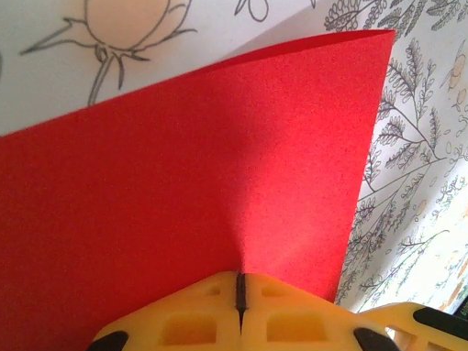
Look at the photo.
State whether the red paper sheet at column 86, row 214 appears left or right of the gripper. Left.
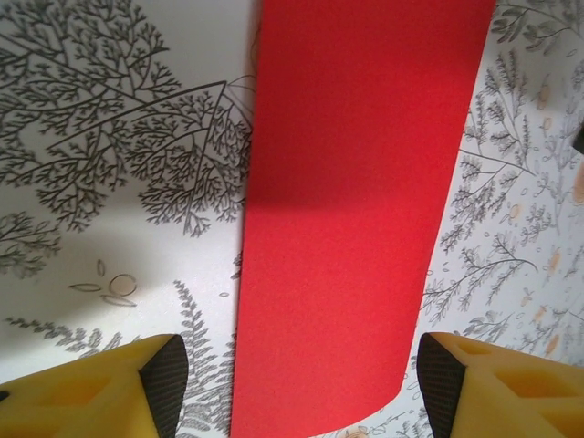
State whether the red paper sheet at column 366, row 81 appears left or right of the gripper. Right.
